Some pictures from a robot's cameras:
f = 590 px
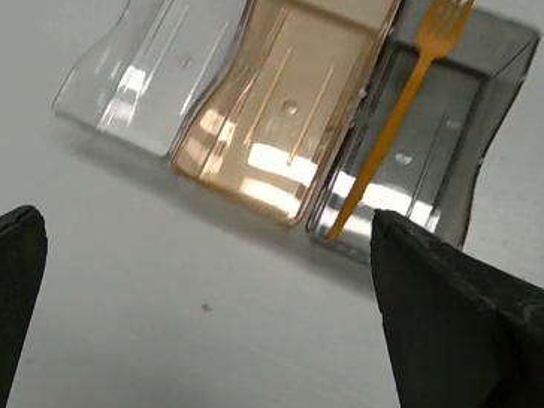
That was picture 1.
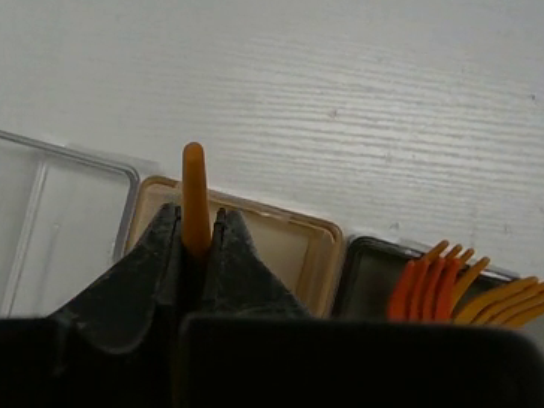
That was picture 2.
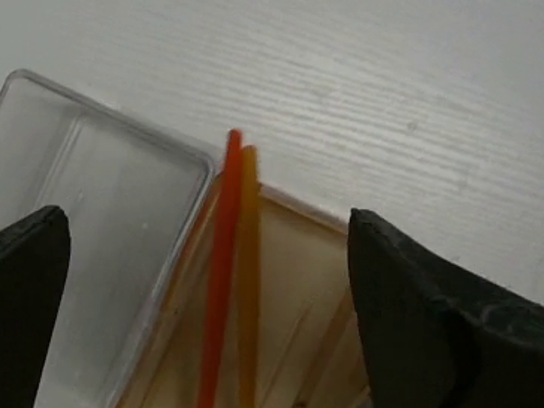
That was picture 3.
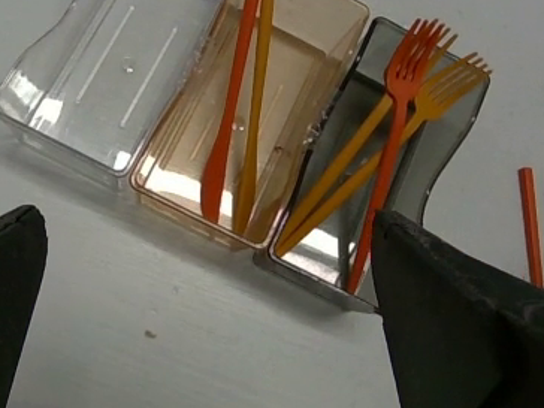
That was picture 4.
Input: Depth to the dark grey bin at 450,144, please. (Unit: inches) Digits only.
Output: 14.1
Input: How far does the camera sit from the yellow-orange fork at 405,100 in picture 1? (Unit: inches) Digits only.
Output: 13.7
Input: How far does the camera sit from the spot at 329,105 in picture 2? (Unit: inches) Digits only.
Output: 11.2
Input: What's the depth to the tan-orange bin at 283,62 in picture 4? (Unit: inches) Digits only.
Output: 15.6
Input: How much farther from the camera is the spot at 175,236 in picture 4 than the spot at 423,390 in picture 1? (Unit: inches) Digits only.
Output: 9.9
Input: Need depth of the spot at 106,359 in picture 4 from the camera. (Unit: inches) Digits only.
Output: 13.5
